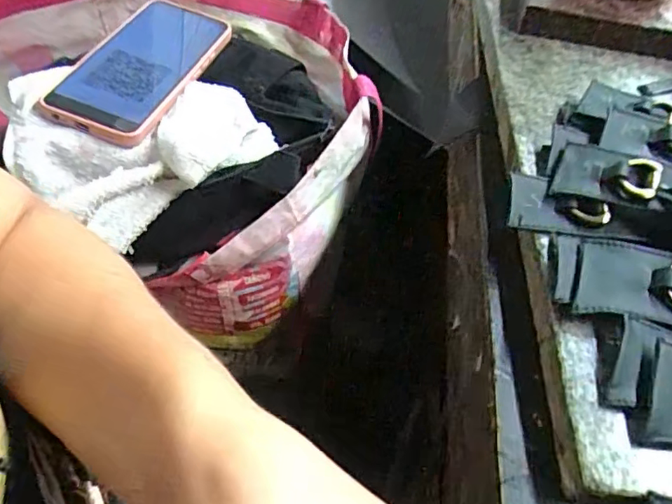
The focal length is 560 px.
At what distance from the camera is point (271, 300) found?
0.43 metres

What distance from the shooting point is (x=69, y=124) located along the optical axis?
1.237 ft

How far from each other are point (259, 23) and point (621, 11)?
0.999 feet

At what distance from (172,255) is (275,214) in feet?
0.25

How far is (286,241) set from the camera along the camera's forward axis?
40.3 centimetres

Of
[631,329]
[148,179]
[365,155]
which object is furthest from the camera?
[365,155]

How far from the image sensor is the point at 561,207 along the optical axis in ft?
0.97

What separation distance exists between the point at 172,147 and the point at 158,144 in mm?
12

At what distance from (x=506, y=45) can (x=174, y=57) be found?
24.8 cm

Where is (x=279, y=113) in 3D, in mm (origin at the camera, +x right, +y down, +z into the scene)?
(-43, -105, 421)

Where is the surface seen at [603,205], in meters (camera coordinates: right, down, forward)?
(0.133, -0.024, 0.291)

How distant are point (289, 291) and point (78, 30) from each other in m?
0.33

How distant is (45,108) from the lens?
0.38 meters

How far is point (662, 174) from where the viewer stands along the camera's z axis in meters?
0.29

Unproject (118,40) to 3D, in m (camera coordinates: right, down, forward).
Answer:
(-0.174, -0.168, 0.435)

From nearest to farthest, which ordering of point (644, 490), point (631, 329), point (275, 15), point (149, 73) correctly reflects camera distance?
point (644, 490), point (631, 329), point (149, 73), point (275, 15)

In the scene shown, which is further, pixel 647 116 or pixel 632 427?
pixel 647 116

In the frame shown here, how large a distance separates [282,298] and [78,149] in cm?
18.4

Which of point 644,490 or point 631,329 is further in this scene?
point 631,329

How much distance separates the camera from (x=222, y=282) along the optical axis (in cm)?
40.4

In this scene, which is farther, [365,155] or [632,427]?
[365,155]

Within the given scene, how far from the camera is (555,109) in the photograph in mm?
356

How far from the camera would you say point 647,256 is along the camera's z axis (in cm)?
26.9
